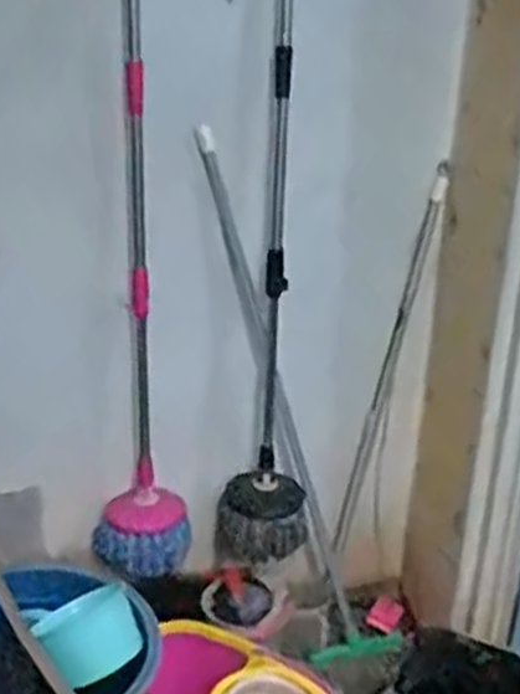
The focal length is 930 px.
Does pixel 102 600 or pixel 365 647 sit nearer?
pixel 102 600

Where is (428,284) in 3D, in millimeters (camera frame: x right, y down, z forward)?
(359, -132, 1975)

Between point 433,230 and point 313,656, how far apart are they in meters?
0.946

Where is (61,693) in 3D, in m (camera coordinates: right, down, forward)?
(-0.294, 0.513, 1.378)

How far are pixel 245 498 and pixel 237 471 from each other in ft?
0.197

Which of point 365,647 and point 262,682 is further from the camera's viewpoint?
point 365,647

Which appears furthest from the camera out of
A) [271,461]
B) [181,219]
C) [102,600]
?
[271,461]

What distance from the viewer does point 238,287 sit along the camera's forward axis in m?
1.859

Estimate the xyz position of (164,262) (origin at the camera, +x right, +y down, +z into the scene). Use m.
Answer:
(-0.186, -0.164, 1.824)

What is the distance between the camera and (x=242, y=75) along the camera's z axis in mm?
1708

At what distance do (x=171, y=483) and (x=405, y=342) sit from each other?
590mm

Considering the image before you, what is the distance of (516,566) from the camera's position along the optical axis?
6.270ft

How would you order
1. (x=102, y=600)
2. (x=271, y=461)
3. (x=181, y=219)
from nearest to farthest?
(x=102, y=600) → (x=181, y=219) → (x=271, y=461)

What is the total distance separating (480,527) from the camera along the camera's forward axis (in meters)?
1.902

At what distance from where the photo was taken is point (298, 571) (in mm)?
1985

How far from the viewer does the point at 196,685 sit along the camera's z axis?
1715 mm

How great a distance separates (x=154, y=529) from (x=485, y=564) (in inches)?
27.34

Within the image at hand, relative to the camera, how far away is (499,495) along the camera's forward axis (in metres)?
1.874

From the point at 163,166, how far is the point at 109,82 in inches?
23.39

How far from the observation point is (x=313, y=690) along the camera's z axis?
1716 millimetres

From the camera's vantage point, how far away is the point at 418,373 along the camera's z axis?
80.33 inches

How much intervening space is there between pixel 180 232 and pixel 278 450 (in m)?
0.496

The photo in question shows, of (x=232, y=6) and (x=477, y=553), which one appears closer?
(x=232, y=6)
